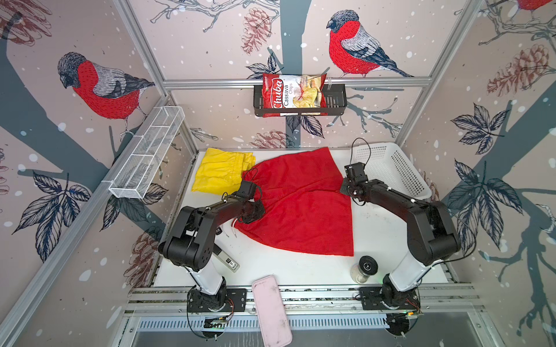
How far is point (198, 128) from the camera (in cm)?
119.0
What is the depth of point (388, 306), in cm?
71.4
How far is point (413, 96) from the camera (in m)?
1.045
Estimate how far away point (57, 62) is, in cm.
54.4
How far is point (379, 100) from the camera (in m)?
1.061
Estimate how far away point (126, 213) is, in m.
0.757
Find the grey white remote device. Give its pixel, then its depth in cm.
(223, 258), 80.5 cm
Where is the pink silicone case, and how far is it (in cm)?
(271, 311), 70.3 cm
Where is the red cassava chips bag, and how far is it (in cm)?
(285, 94), 91.4 cm
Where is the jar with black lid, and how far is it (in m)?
(366, 266), 0.713 m
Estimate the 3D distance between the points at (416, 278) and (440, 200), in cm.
50.8
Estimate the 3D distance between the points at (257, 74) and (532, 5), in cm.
89.0
